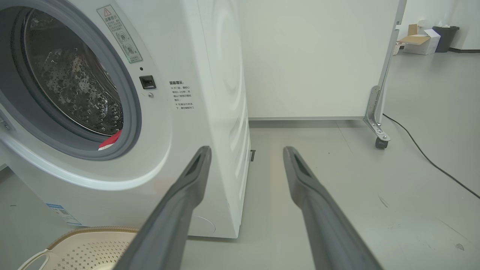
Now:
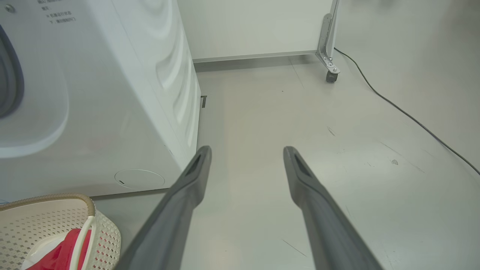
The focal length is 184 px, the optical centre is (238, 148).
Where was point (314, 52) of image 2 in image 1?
[362, 118]
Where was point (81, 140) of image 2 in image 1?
[163, 185]
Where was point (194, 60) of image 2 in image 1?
[249, 119]
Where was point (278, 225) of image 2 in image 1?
out of view
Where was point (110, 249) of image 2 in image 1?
out of view
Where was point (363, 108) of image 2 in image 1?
[418, 179]
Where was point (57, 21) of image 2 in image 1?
[181, 107]
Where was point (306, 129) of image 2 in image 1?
[355, 195]
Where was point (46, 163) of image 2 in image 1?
[127, 199]
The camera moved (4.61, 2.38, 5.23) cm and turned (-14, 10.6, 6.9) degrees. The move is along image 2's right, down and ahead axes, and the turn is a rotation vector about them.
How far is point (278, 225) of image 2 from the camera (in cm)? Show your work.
Same point in image 1: out of view, so can't triangulate
Estimated depth ≈ 43.5 cm
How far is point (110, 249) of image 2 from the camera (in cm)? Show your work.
Same point in image 1: out of view, so can't triangulate
Estimated depth ≈ 35.5 cm
